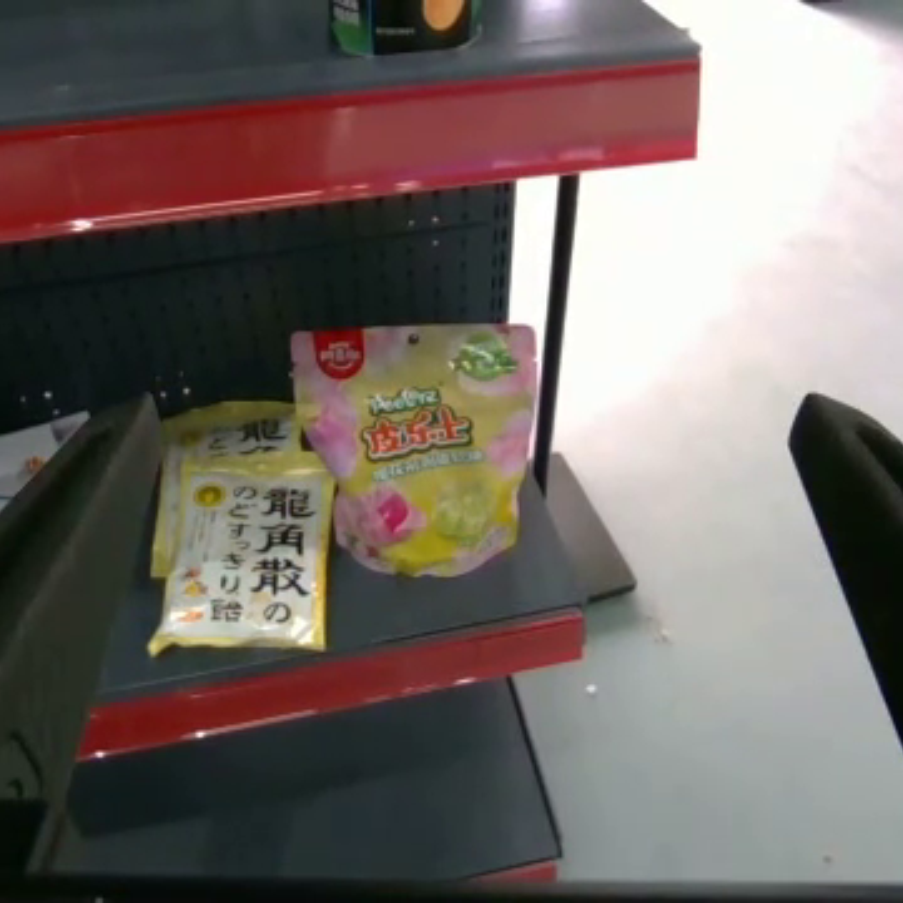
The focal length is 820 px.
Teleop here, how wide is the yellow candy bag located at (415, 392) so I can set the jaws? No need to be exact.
Something like 15 cm.
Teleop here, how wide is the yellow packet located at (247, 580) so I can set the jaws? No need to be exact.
Something like 12 cm.
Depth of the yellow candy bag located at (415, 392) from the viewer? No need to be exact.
Roughly 58 cm.
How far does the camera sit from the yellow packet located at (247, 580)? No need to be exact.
Its depth is about 64 cm.
